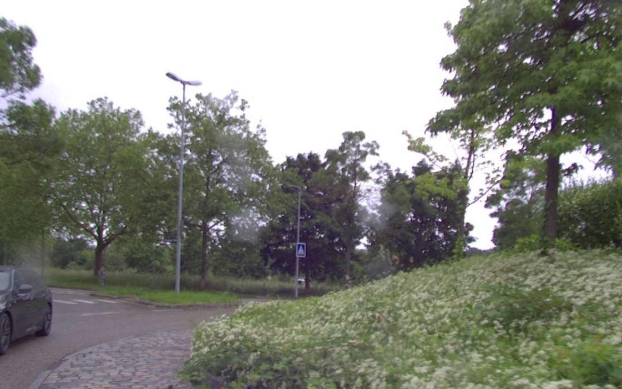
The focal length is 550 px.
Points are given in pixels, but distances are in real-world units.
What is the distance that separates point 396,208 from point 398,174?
28.4 ft

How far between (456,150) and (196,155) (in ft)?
79.7

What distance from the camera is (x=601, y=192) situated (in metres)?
11.7

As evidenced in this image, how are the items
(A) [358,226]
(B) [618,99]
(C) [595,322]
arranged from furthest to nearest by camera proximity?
1. (A) [358,226]
2. (B) [618,99]
3. (C) [595,322]

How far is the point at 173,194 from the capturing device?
1239 inches

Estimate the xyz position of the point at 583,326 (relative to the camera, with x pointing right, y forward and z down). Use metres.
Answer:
(2.44, 4.97, 1.15)

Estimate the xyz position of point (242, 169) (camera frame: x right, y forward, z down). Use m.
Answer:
(-4.29, 34.55, -1.49)

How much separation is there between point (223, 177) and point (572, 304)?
99.4 feet

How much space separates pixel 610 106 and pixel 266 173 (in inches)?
1208

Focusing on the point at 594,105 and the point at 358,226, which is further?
the point at 358,226

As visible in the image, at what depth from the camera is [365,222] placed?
94.9ft

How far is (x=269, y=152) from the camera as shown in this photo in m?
36.0

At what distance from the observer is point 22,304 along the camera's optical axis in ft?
33.3

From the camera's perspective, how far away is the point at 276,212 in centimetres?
3494

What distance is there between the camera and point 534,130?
902cm

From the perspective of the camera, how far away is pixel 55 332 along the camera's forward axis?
12.4m

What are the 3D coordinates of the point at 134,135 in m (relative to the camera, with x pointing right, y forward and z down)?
(-15.18, 47.44, -4.87)

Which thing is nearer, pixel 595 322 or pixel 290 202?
pixel 595 322

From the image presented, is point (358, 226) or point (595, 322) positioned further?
point (358, 226)

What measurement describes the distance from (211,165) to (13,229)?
3060 cm

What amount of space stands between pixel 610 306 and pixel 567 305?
24.9 inches

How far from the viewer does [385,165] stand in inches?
1122

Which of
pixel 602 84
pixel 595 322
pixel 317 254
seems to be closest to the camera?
pixel 595 322
